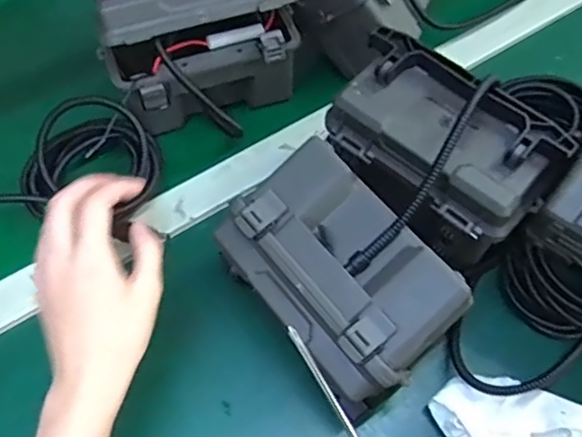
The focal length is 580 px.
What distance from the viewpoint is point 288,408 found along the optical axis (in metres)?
0.452

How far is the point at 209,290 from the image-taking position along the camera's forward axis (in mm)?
510

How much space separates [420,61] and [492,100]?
0.065m

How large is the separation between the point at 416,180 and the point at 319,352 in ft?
0.498

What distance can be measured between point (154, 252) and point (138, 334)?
5.9 centimetres

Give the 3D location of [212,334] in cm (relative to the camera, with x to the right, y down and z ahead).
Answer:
(-6.5, 9.7, 48.3)

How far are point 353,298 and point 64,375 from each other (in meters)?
0.188

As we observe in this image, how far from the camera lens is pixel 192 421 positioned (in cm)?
44.3

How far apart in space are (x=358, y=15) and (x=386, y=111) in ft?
0.452

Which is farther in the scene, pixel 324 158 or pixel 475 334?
pixel 475 334

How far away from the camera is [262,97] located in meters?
0.593

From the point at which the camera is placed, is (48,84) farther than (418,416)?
Yes

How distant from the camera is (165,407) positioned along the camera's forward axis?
1.468 feet

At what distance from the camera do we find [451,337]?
478 mm

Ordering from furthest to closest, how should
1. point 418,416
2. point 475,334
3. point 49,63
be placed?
point 49,63 > point 475,334 > point 418,416

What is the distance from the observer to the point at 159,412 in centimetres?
44.5

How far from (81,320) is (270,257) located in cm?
13.2

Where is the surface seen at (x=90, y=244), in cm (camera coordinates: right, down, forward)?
(-12.5, 1.6, 36.4)

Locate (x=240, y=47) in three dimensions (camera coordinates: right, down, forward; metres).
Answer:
(-0.046, -0.156, 0.534)

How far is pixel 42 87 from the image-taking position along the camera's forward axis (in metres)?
1.054

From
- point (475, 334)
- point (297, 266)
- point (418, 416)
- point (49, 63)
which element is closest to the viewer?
point (297, 266)

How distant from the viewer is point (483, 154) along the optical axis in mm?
428

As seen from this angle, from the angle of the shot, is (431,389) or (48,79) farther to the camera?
(48,79)
